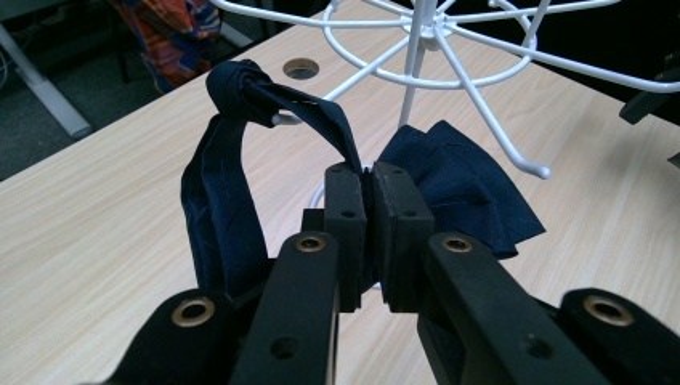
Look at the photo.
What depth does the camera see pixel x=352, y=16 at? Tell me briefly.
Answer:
The z-distance from the camera to pixel x=352, y=16 is 22.1 inches.
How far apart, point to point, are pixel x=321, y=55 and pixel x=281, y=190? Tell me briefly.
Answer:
Measured point to point, pixel x=321, y=55 and pixel x=281, y=190 are 9.6 inches apart.
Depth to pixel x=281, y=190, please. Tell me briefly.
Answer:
Along the camera's viewing axis, pixel x=281, y=190 is 14.0 inches out.
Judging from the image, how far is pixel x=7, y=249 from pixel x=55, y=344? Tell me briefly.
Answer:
Measured in 3D, the distance from pixel x=7, y=249 to pixel x=55, y=344 is 4.2 inches.
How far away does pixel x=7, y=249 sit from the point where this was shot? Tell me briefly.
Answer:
Along the camera's viewing axis, pixel x=7, y=249 is 11.8 inches out.
